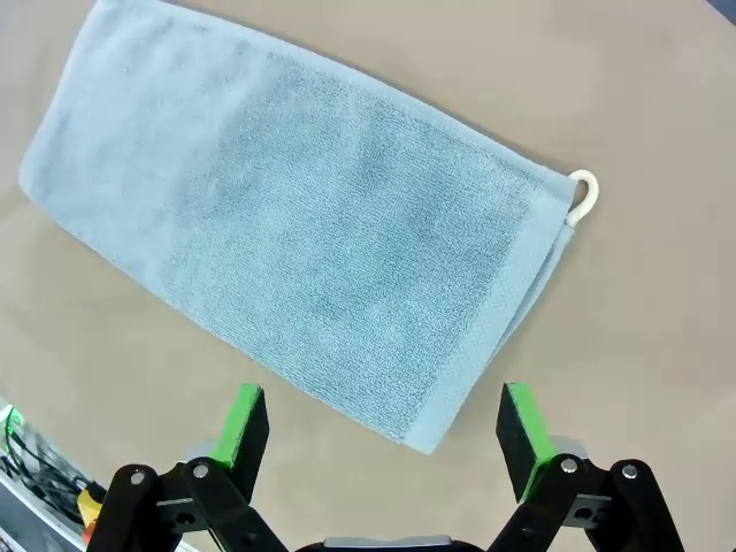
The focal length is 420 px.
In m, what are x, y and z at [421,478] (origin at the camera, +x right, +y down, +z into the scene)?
(0.035, 0.132, 0.259)

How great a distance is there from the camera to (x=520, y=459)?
11.2 cm

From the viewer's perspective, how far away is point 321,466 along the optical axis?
0.885ft

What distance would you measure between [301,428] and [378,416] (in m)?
0.054

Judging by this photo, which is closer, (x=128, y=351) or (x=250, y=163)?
(x=250, y=163)

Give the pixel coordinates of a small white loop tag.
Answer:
(584, 197)

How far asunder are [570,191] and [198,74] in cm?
22.3

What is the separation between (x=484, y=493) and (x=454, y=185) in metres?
0.204

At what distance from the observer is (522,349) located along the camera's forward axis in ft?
0.742

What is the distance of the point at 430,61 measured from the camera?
0.195 metres

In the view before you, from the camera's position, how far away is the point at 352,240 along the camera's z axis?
0.225 m

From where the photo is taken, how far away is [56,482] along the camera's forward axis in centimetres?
54.5

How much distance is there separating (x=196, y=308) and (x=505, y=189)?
199mm

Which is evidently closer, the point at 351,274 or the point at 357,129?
the point at 357,129

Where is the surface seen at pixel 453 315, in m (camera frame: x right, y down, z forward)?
(0.046, 0.018, 0.225)

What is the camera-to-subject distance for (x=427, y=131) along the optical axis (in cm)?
20.4

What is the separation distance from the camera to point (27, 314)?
0.291 metres
